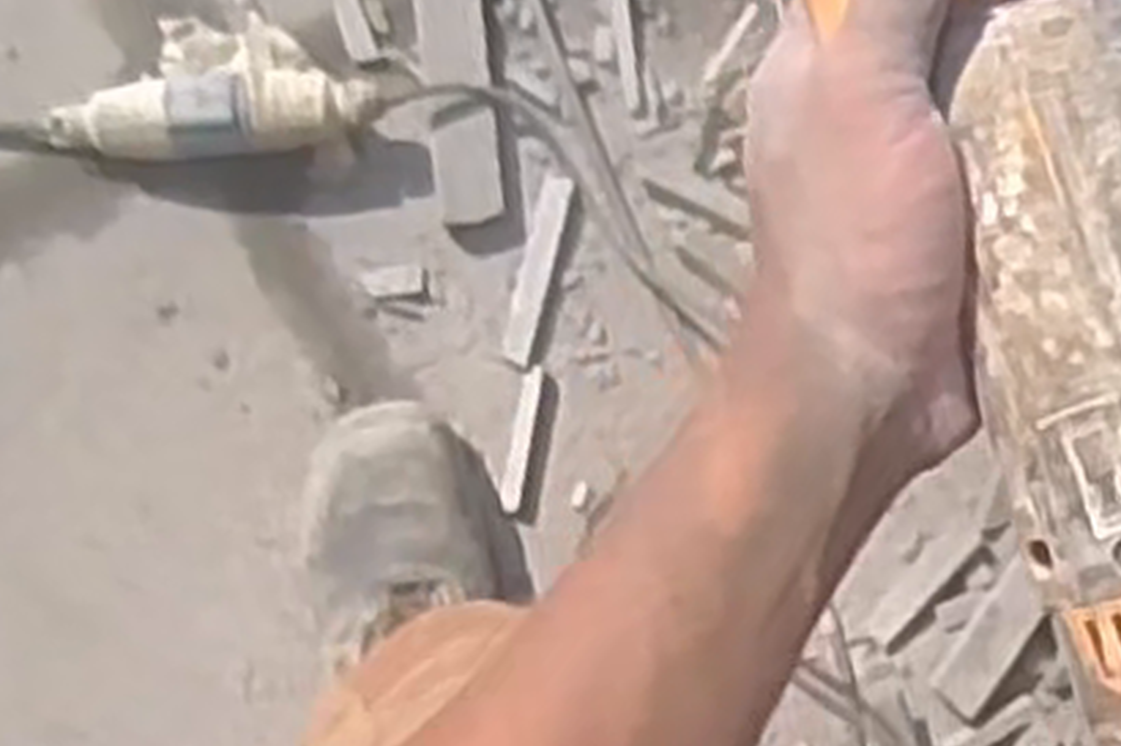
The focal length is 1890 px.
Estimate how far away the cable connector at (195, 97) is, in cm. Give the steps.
Edges: (42, 123), (389, 95)
Actual size: about 21.2 cm
Size in the image = sqrt((389 - 42)^2 + (123 - 95)^2) = 348 px
Depth = focal length * actual size / size in the image = 1890 * 21.2 / 348 = 115.1 cm
